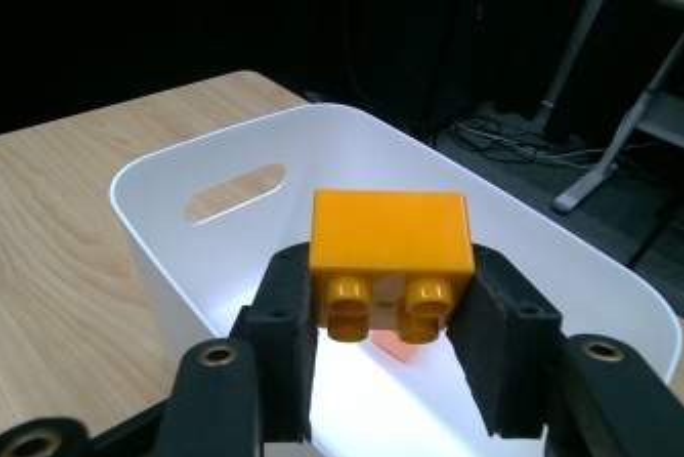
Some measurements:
Operator: With respect to the white bin at x=398, y=425, where is the orange block at x=392, y=259 in depth from the camera: farther or closer?
(1) closer (2) farther
Robot: 1
Operator: Does the orange block at x=392, y=259 measure wider than 0.7 in?
(1) No (2) Yes
Robot: 2
Operator: Judging by the image, which way, down or up, should the orange block at x=392, y=259 go to reach the white bin at x=398, y=425?
(1) up (2) down
Robot: 2
